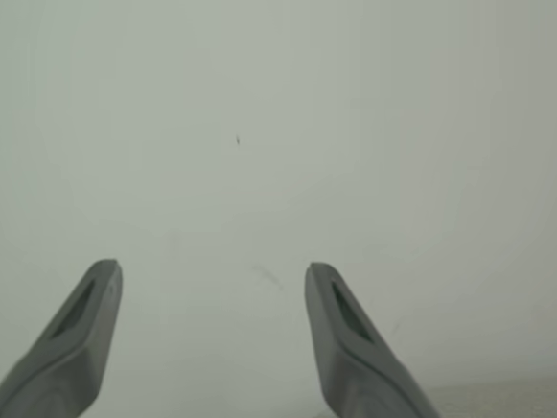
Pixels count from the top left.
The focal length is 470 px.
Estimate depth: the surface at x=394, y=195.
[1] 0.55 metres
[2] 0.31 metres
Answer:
1
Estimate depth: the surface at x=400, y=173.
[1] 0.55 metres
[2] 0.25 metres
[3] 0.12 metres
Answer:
1
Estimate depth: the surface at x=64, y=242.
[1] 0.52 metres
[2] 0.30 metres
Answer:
1
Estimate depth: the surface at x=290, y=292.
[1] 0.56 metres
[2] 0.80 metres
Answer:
1
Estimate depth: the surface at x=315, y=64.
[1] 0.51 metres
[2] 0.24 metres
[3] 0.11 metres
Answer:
1
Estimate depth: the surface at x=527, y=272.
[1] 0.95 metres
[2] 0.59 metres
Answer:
2
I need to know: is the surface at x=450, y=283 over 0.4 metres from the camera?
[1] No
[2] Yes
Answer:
2
